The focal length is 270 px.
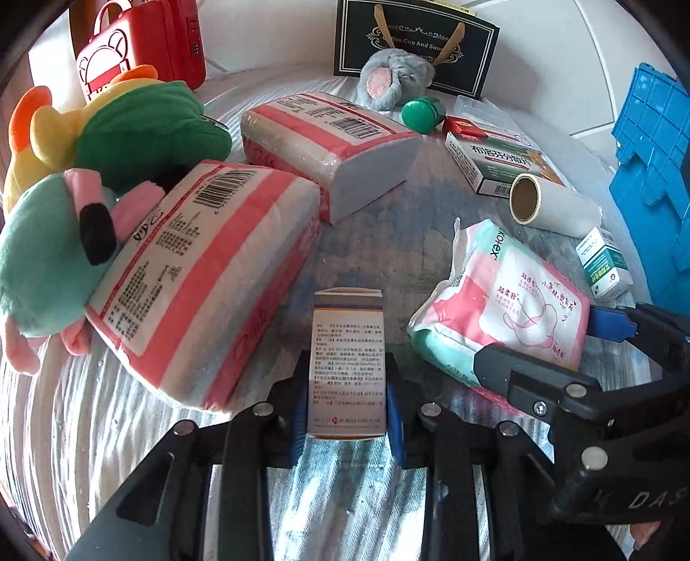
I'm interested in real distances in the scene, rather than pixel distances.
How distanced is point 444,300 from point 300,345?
2.88 inches

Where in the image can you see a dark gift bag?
(413, 43)

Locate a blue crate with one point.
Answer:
(655, 172)

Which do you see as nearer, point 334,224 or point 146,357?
point 146,357

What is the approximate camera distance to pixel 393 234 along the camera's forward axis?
171mm

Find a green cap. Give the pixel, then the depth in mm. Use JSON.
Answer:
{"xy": [423, 115], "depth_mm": 228}

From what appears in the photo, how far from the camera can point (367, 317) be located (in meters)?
0.108

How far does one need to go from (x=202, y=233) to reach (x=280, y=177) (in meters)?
0.045

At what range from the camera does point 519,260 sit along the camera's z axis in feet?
0.340

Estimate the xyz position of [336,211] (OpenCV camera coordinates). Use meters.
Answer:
(-0.005, -0.050, 0.162)

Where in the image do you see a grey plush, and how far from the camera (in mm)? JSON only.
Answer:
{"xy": [397, 77], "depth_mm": 253}

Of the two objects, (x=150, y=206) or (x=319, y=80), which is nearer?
(x=150, y=206)

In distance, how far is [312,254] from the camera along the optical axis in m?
0.159

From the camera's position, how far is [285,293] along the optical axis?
0.460 feet

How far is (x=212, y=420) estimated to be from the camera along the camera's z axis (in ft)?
0.356

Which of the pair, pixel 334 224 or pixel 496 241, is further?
pixel 334 224

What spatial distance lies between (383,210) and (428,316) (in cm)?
10.3

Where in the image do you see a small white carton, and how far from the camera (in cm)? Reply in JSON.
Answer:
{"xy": [348, 362], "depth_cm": 9.9}

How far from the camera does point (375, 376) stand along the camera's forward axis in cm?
9.8

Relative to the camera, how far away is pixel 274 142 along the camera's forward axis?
6.15 inches

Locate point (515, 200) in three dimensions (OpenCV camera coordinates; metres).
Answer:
(0.152, -0.081, 0.189)

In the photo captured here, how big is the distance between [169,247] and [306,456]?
11.2 cm
